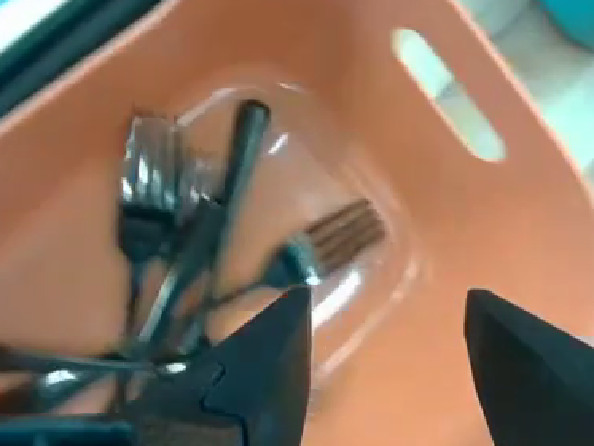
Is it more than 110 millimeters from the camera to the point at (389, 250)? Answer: Yes
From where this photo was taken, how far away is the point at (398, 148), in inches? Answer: Around 9.5 inches
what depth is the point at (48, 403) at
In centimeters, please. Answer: Around 24.3 centimeters
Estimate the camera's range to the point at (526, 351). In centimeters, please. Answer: Around 7.5 centimeters
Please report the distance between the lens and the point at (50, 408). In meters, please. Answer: Around 0.243 meters
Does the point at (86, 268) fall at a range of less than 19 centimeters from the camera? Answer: No
